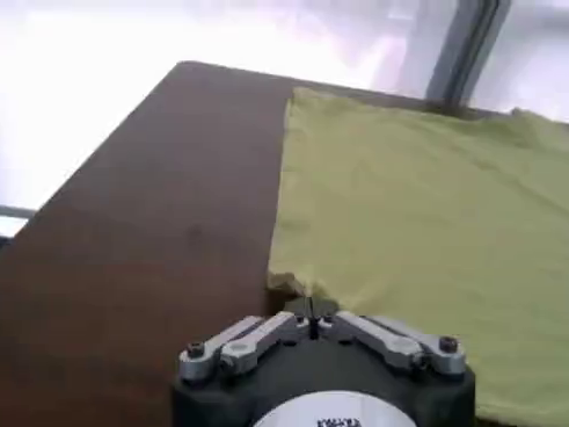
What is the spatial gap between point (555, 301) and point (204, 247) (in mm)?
316

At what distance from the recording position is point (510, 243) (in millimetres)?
390

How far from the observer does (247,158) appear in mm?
455

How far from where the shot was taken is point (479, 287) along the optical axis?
33.5 centimetres

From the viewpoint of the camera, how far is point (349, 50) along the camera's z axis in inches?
31.77

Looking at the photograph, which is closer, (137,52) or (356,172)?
(356,172)

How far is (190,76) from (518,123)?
0.56 m

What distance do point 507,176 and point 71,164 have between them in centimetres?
103.7

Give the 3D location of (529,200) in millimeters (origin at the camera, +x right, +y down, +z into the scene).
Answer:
(301, -16, 460)

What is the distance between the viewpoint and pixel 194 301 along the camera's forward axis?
288mm

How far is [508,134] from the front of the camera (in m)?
0.61

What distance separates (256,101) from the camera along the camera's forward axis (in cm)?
58.7

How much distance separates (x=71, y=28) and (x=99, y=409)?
860mm

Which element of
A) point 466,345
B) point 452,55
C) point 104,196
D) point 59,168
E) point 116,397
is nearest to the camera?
point 116,397

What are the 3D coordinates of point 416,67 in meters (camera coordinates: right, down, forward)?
(0.286, -0.314, 0.821)

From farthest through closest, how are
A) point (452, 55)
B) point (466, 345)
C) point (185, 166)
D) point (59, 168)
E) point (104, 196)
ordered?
1. point (59, 168)
2. point (452, 55)
3. point (185, 166)
4. point (104, 196)
5. point (466, 345)

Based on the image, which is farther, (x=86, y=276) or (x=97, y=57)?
(x=97, y=57)

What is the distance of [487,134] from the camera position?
0.60 m

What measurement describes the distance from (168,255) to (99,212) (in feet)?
0.28

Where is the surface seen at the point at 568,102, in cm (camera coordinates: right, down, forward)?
(65.2, -25.4, 85.5)

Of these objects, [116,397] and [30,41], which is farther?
[30,41]

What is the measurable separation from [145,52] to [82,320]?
29.01 inches

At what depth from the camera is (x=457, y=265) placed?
353 millimetres
